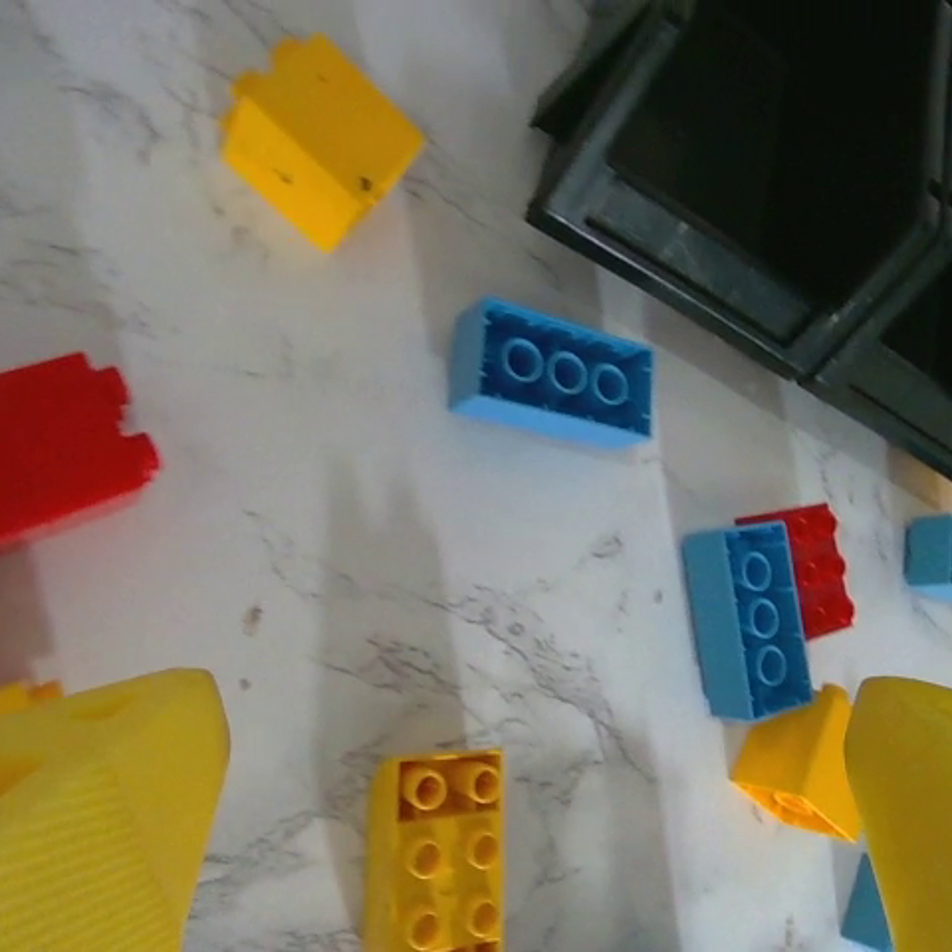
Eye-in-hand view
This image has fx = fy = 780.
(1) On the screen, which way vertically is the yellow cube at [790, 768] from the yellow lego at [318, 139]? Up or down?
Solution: down
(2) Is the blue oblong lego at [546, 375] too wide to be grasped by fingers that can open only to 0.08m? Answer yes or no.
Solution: no
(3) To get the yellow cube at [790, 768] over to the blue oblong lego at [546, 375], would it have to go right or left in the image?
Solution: left
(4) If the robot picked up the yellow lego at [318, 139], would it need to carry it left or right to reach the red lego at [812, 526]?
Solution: right
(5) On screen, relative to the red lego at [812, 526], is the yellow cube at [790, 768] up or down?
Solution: down
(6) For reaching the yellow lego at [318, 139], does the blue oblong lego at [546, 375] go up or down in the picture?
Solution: up
